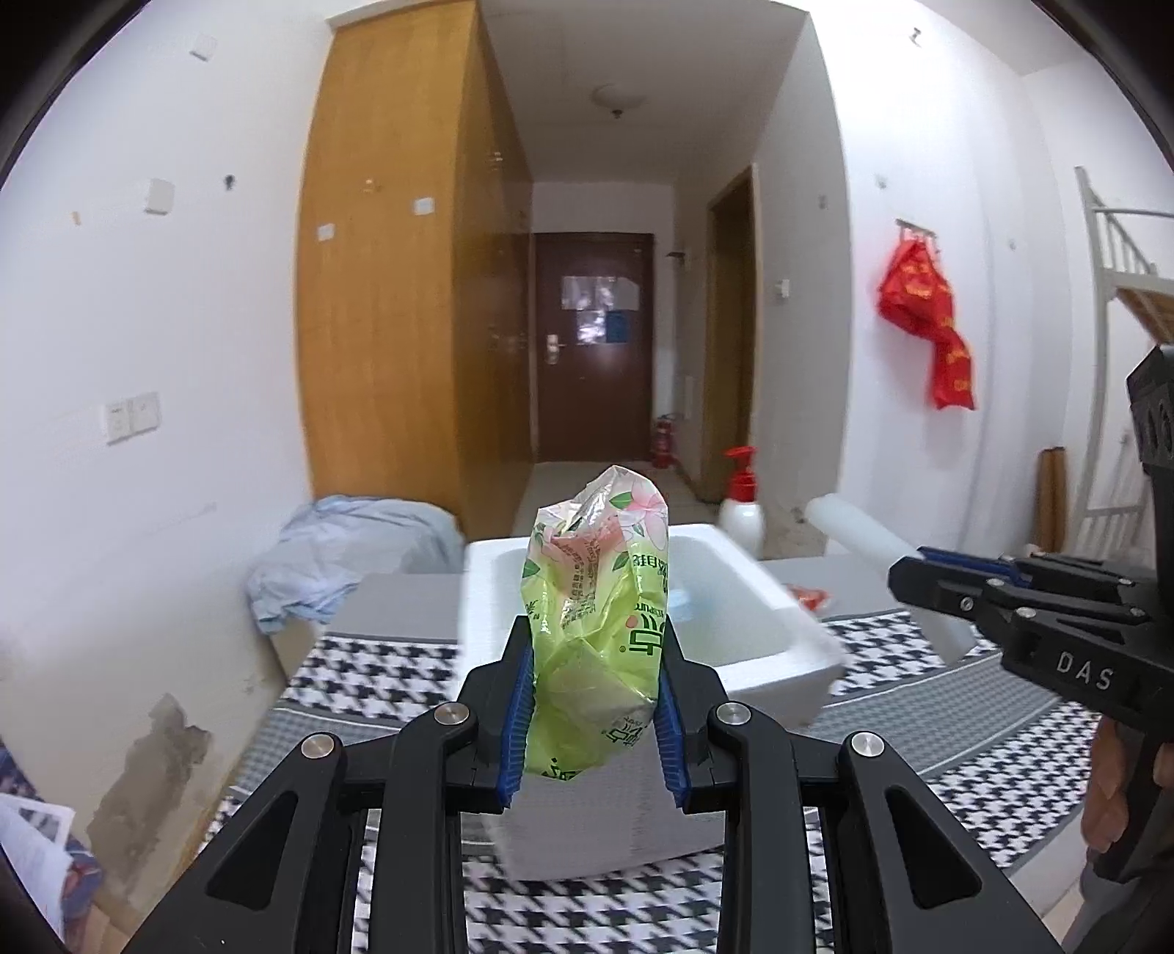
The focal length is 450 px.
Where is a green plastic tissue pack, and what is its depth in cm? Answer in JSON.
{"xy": [596, 558], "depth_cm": 11.7}
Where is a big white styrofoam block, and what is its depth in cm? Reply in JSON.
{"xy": [605, 820], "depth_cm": 18.5}
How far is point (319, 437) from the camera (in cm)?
136.5
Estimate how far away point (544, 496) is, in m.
3.155
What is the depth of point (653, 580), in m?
0.109
